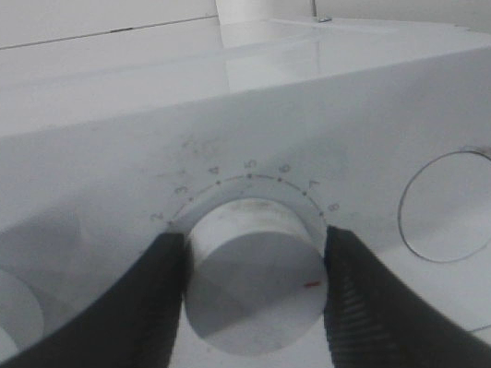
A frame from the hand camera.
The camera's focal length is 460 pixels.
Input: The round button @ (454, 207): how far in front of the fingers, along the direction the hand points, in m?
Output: 0.020 metres
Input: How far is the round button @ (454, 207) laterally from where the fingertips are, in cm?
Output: 6.0 centimetres to the right
